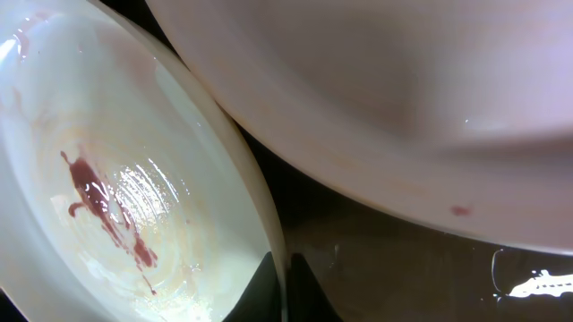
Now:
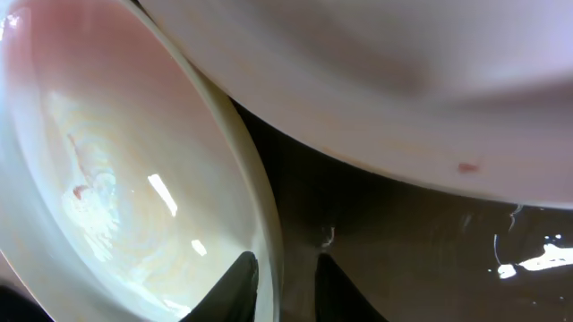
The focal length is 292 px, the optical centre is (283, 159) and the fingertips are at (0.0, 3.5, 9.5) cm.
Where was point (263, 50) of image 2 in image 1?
[280, 90]
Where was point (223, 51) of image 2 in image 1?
[243, 90]
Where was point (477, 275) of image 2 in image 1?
[474, 299]
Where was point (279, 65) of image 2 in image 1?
[294, 105]
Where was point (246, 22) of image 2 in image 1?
[265, 65]
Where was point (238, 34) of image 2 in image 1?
[257, 75]
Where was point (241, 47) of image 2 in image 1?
[260, 87]
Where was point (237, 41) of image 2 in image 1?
[256, 81]
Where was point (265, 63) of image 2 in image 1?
[281, 102]
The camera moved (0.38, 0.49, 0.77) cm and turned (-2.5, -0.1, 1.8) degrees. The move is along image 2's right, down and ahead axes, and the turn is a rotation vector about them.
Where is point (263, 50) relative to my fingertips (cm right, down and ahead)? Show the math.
In image 1: (280, 90)
Lens distortion: small
With the camera's turn undone = (280, 90) rotated by (2.5, 0.1, -1.8) degrees = (278, 77)
Parallax in y = 77 - 50 = 27 px
Pixels from centre = 77 - 159 = -82 px
Depth = (focal length * move down - pixels from centre * move ahead) / parallax = (292 * 0.49 - (-82) * 0.77) / 27 = (143.08 - (-63.14)) / 27 = 206.22 / 27 = 7.6 cm
Right of the camera = (x - centre x) * depth / focal length = (263 - 283) * 7.6 / 292 = -0.5 cm
Down from the camera = (y - centre y) * depth / focal length = (50 - 159) * 7.6 / 292 = -2.8 cm
From the fingertips = (right, down, depth) - fingertips = (-0.5, -2.8, 7.6) - (0.0, 3.5, 9.5) = (-0.5, -6.3, -1.9) cm
Between the fingers? no
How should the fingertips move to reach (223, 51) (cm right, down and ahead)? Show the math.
In image 1: (243, 90)
Lens distortion: small
With the camera's turn undone = (243, 90) rotated by (2.5, 0.1, -1.8) degrees = (241, 78)
Parallax in y = 78 - 51 = 27 px
Pixels from centre = 78 - 159 = -81 px
Depth = (focal length * move down - pixels from centre * move ahead) / parallax = (292 * 0.49 - (-81) * 0.77) / 27 = (143.08 - (-62.37)) / 27 = 205.45 / 27 = 7.6 cm
Right of the camera = (x - centre x) * depth / focal length = (223 - 283) * 7.6 / 292 = -1.6 cm
Down from the camera = (y - centre y) * depth / focal length = (51 - 159) * 7.6 / 292 = -2.8 cm
From the fingertips = (right, down, depth) - fingertips = (-1.6, -2.8, 7.6) - (0.0, 3.5, 9.5) = (-1.6, -6.3, -1.9) cm
Between the fingers? no
